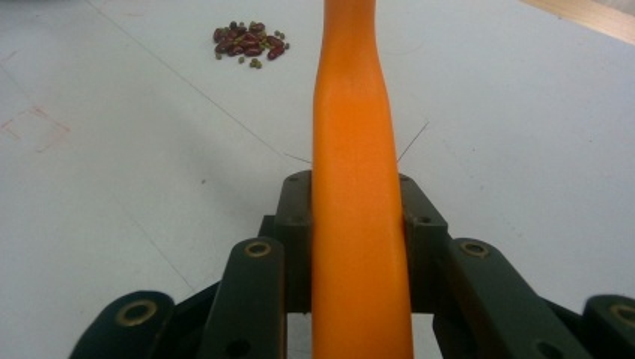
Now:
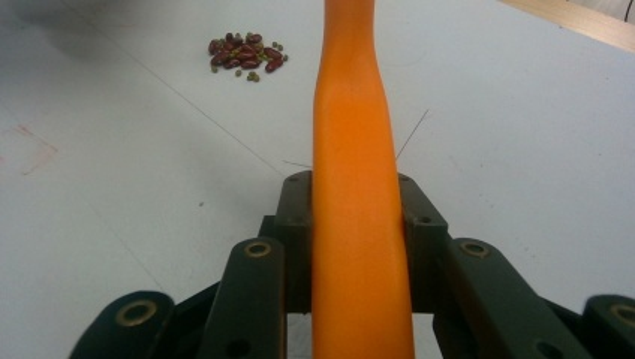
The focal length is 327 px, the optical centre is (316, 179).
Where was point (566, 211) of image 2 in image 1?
[555, 194]
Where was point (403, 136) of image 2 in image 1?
[399, 121]
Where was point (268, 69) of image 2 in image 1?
[270, 56]
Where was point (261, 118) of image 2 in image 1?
[262, 103]
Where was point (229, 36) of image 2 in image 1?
[233, 25]
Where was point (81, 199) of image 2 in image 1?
[91, 175]
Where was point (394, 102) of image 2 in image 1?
[391, 89]
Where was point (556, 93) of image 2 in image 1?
[551, 82]
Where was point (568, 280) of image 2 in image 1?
[553, 258]
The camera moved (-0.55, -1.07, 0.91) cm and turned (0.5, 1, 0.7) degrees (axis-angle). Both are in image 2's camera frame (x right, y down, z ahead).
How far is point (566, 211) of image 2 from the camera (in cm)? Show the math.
In image 1: (555, 194)
Lens distortion: small
Corrected for the turn = (555, 194) rotated by (-0.5, -1, -0.7) degrees = (547, 194)
Parallax in x = 547 - 566 = -19 px
Pixels from centre = 547 - 316 = 231 px
Depth = (focal length × move right - pixels from centre × move ahead) / parallax = (327 × (-0.55) - 231 × 0.91) / (-19) = (-179.85 - 210.21) / (-19) = -390.06 / (-19) = 20.5 cm
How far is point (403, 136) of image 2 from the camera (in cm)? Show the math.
In image 1: (399, 121)
Lens distortion: small
Corrected for the turn = (399, 121) rotated by (-0.5, -1, -0.7) degrees = (392, 123)
Parallax in y = 123 - 136 = -13 px
Pixels from centre = 123 - 179 = -56 px
Depth = (focal length × move down - pixels from centre × move ahead) / parallax = (327 × (-1.07) - (-56) × 0.91) / (-13) = (-349.89 - (-50.96)) / (-13) = -298.93 / (-13) = 23.0 cm
